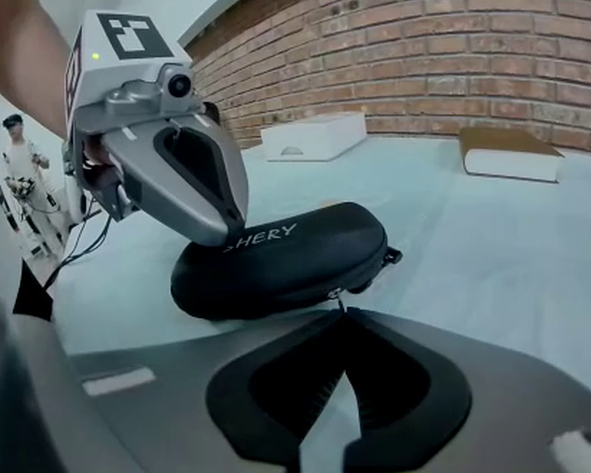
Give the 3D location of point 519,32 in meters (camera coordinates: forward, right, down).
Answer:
(0.210, 0.540, -0.517)

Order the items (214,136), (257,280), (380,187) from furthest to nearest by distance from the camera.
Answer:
(380,187) > (214,136) > (257,280)

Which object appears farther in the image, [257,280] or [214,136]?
[214,136]

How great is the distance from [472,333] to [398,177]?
0.28 m

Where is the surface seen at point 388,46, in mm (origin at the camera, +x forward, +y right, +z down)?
(472, 254, -581)

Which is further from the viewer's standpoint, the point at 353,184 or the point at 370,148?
the point at 370,148

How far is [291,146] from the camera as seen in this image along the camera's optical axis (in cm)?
49.4

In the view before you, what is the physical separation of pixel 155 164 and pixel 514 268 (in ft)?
0.91

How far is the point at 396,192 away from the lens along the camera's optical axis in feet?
0.91

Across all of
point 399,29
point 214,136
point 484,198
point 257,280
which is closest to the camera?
point 257,280

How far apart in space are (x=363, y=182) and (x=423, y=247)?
17.9 centimetres

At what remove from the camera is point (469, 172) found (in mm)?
269

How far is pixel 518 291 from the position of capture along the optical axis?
10.9cm

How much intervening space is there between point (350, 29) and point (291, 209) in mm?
692

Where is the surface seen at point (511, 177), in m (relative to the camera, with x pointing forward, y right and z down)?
(0.229, 0.338, -0.086)

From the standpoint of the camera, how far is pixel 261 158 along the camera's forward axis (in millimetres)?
612

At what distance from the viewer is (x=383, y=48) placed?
48.4 centimetres

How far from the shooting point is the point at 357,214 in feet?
0.49

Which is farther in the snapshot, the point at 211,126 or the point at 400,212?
the point at 400,212

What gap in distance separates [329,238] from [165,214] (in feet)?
0.33

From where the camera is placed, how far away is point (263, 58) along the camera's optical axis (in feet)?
2.62

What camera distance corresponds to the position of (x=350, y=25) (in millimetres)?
502

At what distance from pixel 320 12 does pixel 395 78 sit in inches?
15.09
